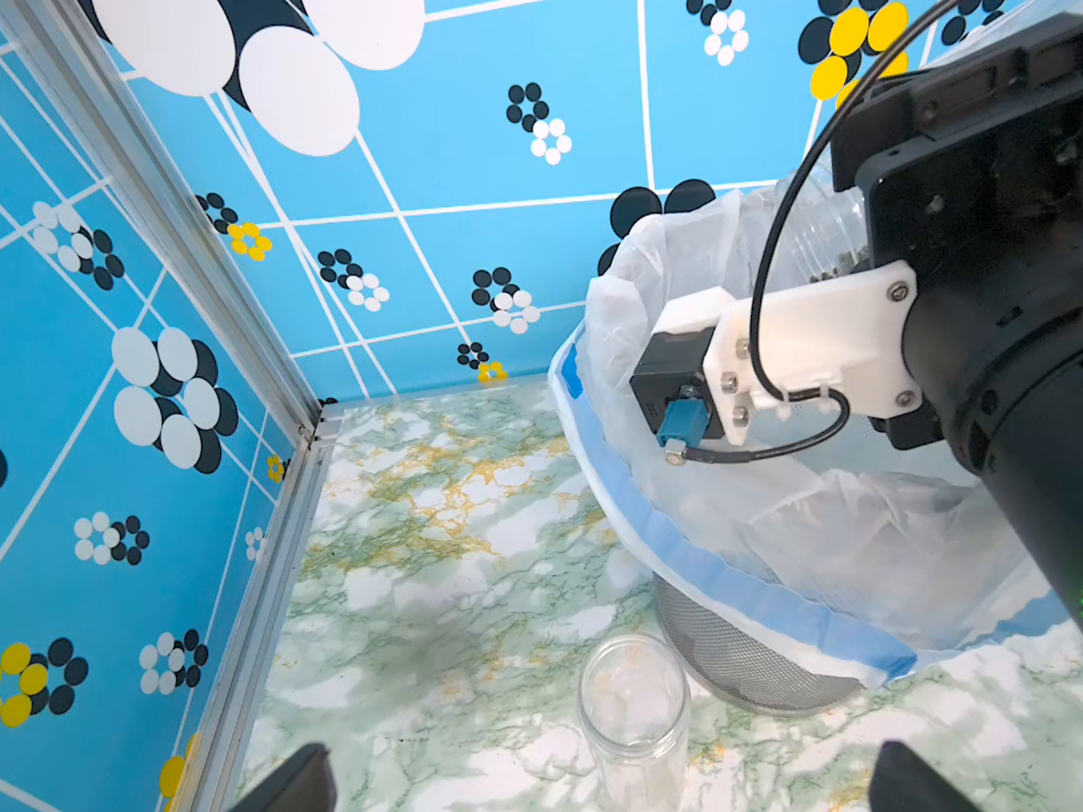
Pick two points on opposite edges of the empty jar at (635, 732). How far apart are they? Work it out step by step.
True size ≈ 4.8 cm
Edges: (584, 735), (688, 730)
Apparent size = √((688 − 584)² + (735 − 730)²) = 104 px
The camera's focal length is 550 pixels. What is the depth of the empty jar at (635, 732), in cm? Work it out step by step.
Distance = focal length × true size / apparent size = 550 × 4.8 / 104 = 25.4 cm
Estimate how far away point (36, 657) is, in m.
0.347
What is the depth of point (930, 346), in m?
0.159
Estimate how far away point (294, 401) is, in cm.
64.3
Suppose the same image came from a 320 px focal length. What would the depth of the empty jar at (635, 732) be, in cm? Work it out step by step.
Distance = focal length × true size / apparent size = 320 × 4.8 / 104 = 14.8 cm
